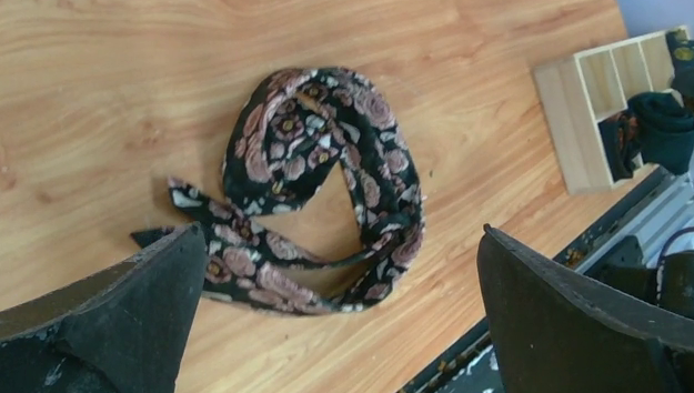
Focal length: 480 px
Please compare the spot at pixel (430, 173) and the spot at pixel (150, 161) and say which is nearer to the camera.
=> spot at pixel (150, 161)
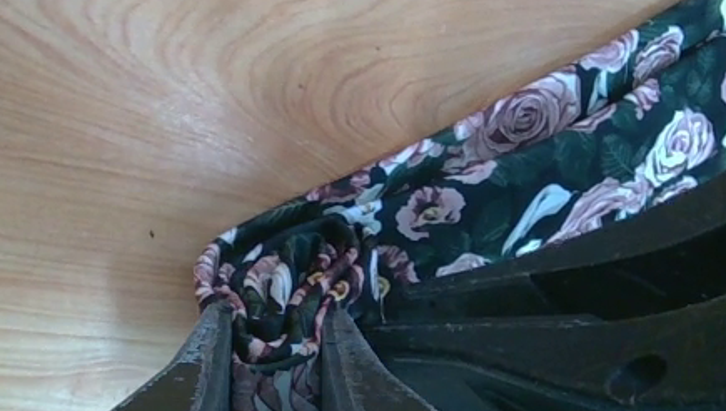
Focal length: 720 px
Please compare the spot at pixel (521, 167) and the spot at pixel (115, 231) and say which is nearer to the camera.
=> spot at pixel (115, 231)
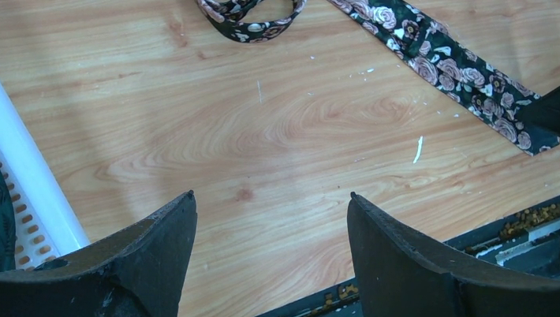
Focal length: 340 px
Please compare the spot at pixel (326, 255) and the spot at pixel (103, 203) and say which is nearer to the camera.
=> spot at pixel (103, 203)
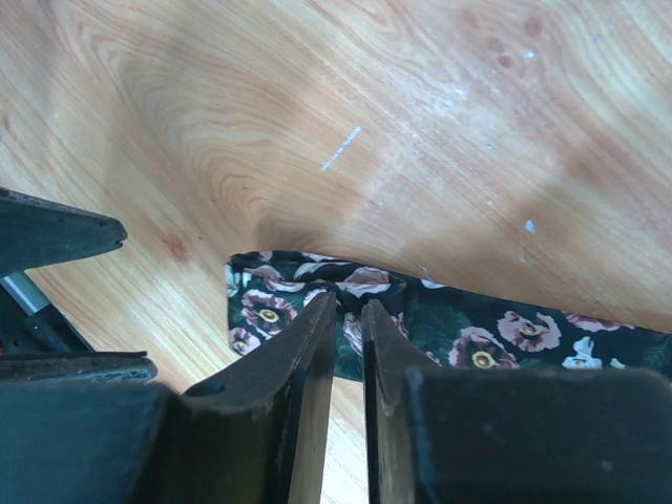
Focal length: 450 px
Please compare the spot at pixel (14, 315) and the spot at pixel (650, 66) and say which is nearer to the camera.
=> spot at pixel (650, 66)
